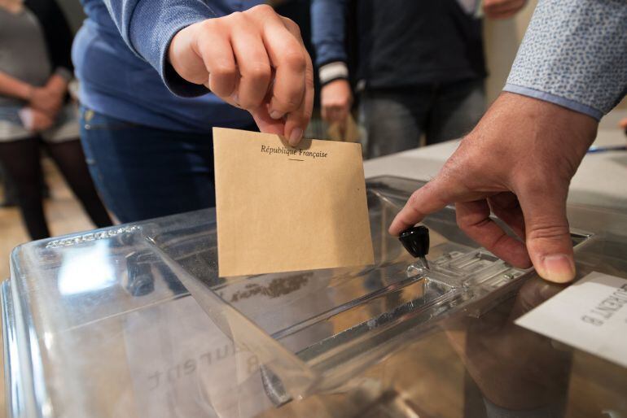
Q: Could you estimate how far the kraft paper envelope located at (288, 204) is from the camera in meters? Answer in JSON.
A: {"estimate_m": 0.356}
